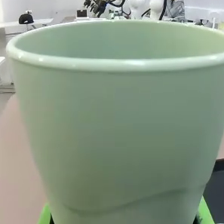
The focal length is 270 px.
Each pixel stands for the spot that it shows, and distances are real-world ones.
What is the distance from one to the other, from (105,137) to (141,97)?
1.3 cm

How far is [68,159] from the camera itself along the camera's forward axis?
0.235 ft

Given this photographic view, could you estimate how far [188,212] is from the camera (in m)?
0.089

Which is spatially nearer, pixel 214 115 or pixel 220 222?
pixel 214 115

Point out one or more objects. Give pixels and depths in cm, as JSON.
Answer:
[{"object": "cup", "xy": [127, 149], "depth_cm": 6.7}]

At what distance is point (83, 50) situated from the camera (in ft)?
0.371

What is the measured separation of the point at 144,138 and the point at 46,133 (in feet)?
0.085

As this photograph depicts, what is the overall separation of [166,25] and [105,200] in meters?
0.074

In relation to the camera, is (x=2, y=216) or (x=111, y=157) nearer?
(x=111, y=157)

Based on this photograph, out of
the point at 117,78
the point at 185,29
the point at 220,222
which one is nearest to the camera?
the point at 117,78

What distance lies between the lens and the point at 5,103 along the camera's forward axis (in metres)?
3.031

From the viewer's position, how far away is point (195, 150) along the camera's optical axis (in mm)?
72

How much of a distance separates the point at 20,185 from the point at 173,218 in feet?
1.073

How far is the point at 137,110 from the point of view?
63mm

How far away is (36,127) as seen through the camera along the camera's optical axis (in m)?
0.072

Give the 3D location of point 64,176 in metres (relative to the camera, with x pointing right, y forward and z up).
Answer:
(-0.014, 0.076, -0.018)

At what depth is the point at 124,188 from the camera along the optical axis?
73 millimetres

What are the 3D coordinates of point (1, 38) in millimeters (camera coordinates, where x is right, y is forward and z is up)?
(-1501, 3406, 992)
